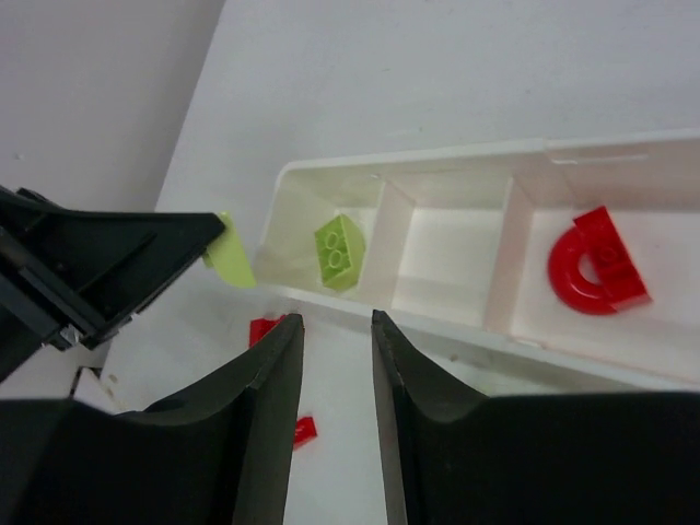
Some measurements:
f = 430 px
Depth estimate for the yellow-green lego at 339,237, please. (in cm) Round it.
That's 32 centimetres.
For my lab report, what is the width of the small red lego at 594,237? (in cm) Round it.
4 centimetres, roughly.
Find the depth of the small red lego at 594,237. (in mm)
Maybe 209 millimetres.
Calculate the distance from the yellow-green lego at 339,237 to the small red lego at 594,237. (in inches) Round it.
7 inches or so.
